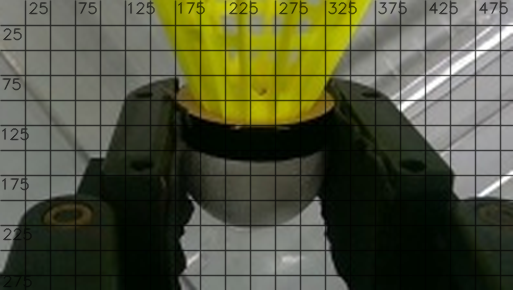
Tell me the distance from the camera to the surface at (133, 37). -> about 16.6 centimetres
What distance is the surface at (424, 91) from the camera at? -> about 18.1 centimetres
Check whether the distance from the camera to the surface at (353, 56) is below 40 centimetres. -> yes
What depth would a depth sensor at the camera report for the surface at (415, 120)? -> about 18.3 centimetres
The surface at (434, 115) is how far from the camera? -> about 18.3 centimetres
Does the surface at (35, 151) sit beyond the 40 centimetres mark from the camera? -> no
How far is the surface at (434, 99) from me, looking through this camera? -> about 18.2 centimetres
